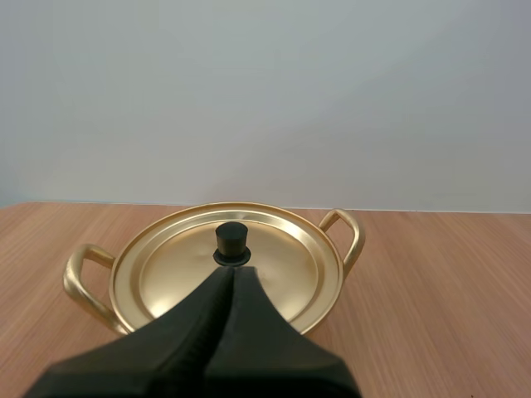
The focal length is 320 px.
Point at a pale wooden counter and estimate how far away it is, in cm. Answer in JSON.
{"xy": [448, 283], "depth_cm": 32.9}
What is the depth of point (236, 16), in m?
0.334
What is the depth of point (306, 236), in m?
0.275
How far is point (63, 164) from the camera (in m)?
0.420
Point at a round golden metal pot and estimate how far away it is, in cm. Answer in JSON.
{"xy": [328, 293], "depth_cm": 21.5}
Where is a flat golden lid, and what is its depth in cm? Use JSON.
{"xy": [286, 258], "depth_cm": 25.6}
